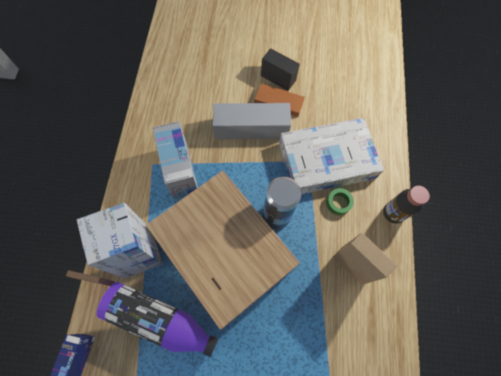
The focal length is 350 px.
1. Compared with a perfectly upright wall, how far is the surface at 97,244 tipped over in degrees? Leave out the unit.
90
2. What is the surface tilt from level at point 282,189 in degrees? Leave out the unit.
0
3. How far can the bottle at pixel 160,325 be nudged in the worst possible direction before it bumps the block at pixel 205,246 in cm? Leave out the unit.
1.4
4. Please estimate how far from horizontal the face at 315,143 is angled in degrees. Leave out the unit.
0
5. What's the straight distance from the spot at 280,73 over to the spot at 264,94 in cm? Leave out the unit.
5.3
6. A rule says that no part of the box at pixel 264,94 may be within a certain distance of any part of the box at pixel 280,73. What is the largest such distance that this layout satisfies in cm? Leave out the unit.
1.3
